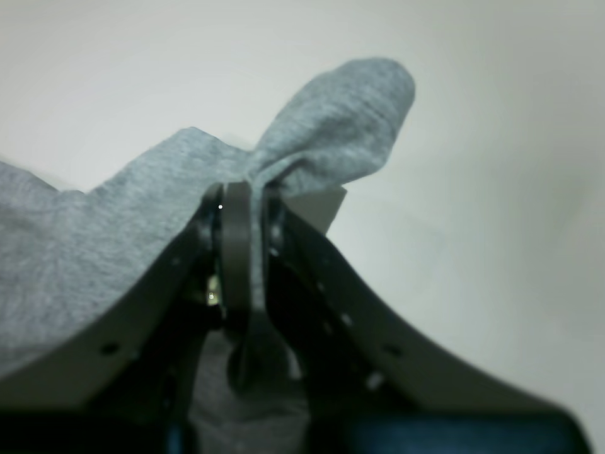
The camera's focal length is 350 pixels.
Q: Check if pixel [537, 330] is closer to camera than pixel [590, 62].
A: yes
Q: Check if pixel [576, 144] is closer to camera than pixel [106, 136].
A: no
Q: For this image, determine the depth of pixel [531, 82]. No need to be exact.
A: The camera is 227 mm from pixel [531, 82].
Q: Give the depth of pixel [196, 102] relative to the camera. No need to be exact.
A: Somewhere near 197 mm.
